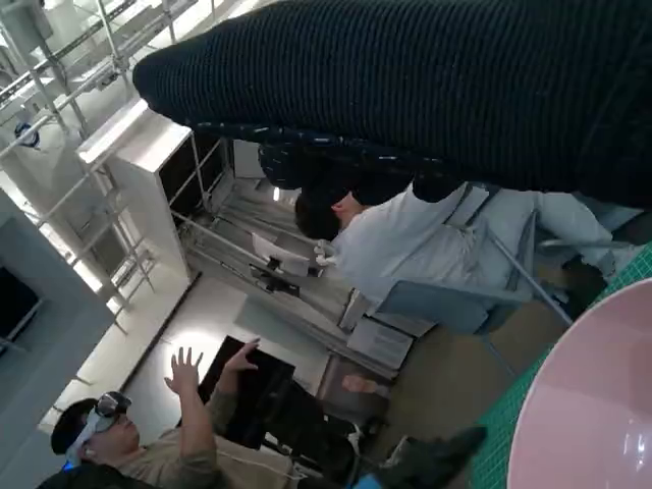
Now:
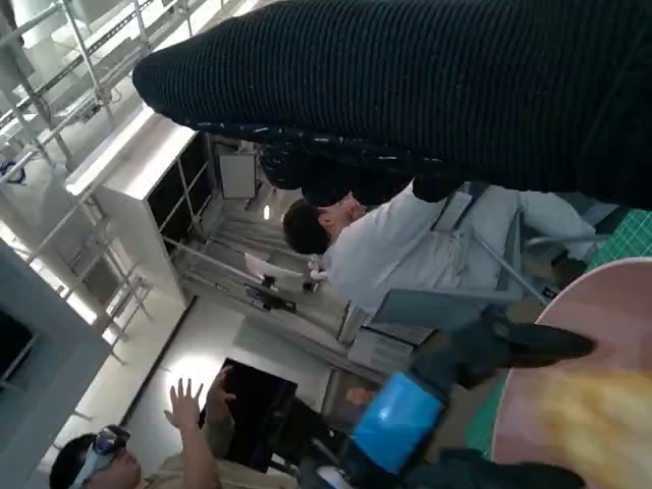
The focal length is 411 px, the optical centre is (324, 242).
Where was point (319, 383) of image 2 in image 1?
[316, 367]
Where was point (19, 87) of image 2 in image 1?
[37, 49]
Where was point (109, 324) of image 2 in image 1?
[114, 293]
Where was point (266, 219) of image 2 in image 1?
[276, 200]
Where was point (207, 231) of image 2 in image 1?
[216, 209]
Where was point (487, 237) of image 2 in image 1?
[501, 236]
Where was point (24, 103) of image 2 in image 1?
[42, 66]
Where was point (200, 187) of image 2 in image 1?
[211, 165]
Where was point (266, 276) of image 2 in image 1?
[272, 258]
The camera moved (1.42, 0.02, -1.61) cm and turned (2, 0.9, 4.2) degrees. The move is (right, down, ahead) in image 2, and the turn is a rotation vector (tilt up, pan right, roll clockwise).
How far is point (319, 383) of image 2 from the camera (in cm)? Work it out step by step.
Match in image 1: (316, 367)
Lens distortion: small
With the camera's turn undone = (316, 367) rotated by (-2, -0.9, -4.2) degrees = (319, 383)
Shift in x = 319 - 319 = 0 px, too small to triangulate
Depth by eye ~ 437.1 cm
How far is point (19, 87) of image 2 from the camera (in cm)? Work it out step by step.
Match in image 1: (37, 49)
Lens distortion: small
With the camera's turn undone = (37, 49) rotated by (-2, -0.9, -4.2) degrees = (19, 86)
Shift in y = 86 - 87 = -1 px, too small to triangulate
Depth by eye ~ 238.3 cm
